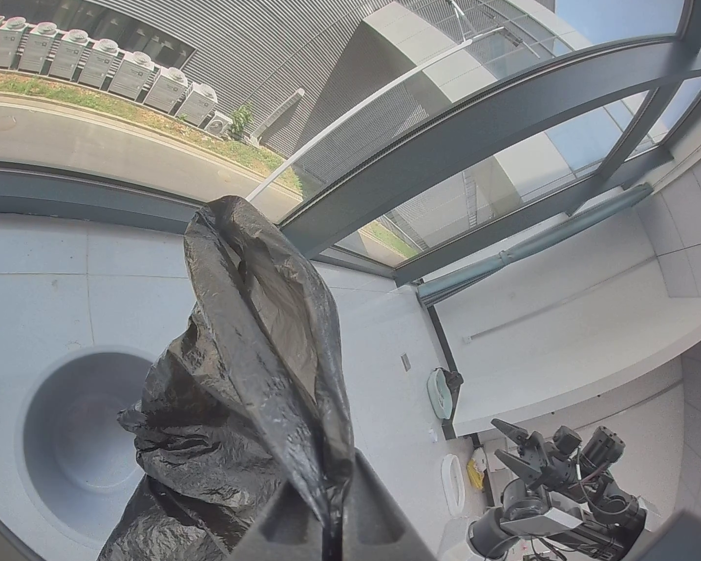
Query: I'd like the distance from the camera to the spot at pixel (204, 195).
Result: 647 millimetres
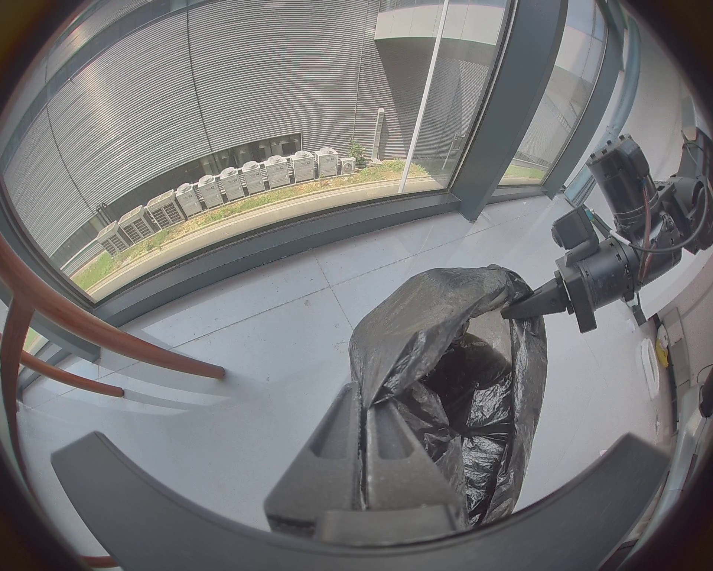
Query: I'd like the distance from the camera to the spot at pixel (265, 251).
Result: 468 millimetres
